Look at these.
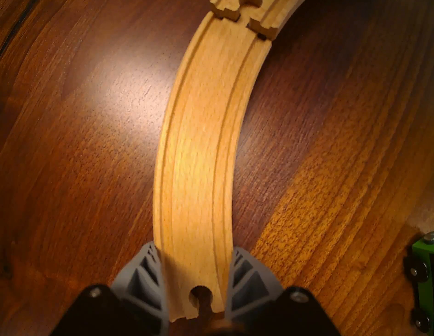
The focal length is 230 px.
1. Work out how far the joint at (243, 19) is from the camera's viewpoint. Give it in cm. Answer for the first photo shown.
It's about 12.1cm away.
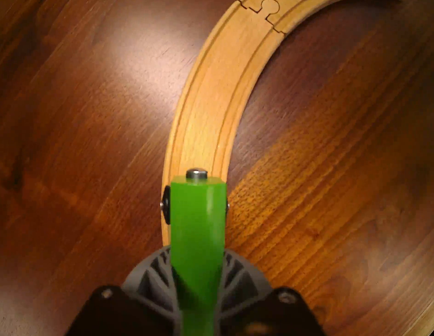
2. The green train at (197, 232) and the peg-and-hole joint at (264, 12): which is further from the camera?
The peg-and-hole joint is further.
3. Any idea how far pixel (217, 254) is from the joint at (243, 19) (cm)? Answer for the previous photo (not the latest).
I get 12.9cm.
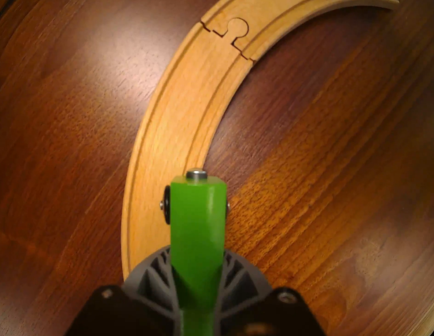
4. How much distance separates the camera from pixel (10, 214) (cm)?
12.2cm or so.
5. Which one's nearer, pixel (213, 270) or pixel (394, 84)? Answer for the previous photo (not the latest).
Should be pixel (213, 270).
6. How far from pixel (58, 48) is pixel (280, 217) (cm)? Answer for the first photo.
17.4cm
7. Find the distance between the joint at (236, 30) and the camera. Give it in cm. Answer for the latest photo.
Estimated at 12.7cm.
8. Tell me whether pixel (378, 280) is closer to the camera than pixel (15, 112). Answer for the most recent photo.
no
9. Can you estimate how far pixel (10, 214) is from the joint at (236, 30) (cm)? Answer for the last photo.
About 18.4cm apart.
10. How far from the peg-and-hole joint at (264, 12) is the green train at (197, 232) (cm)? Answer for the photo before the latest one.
I get 14.4cm.
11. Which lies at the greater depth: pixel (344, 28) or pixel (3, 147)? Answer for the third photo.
My answer is pixel (344, 28).
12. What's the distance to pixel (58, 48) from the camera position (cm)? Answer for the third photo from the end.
That's 12.7cm.
